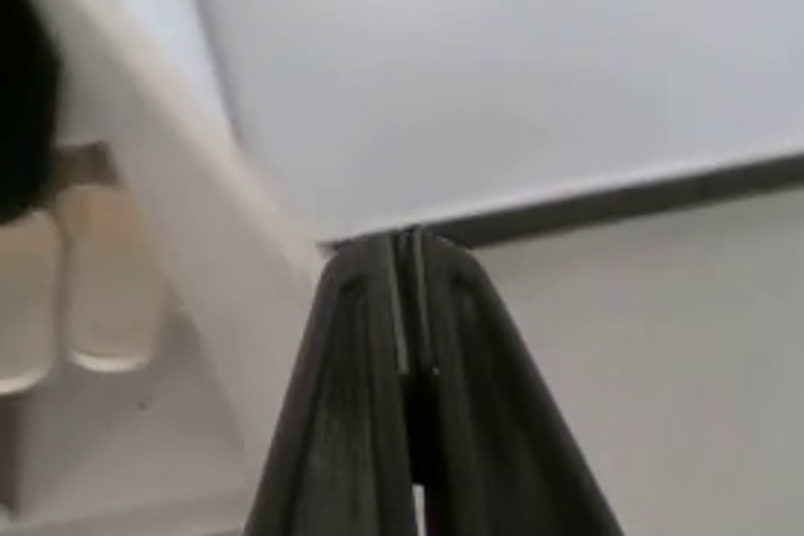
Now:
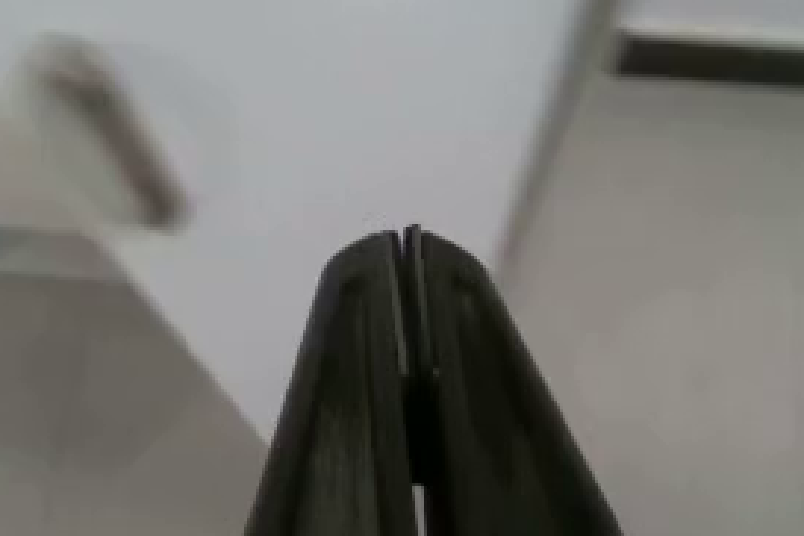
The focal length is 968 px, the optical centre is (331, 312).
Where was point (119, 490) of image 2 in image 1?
out of view
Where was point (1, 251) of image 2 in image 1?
out of view
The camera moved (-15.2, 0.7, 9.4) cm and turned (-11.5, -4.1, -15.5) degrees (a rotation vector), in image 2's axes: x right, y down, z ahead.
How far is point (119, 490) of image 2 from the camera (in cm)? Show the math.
Same point in image 1: out of view, so can't triangulate
Estimated depth ≈ 102.7 cm
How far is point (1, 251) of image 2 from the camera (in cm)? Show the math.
Same point in image 1: out of view, so can't triangulate
Estimated depth ≈ 104.8 cm
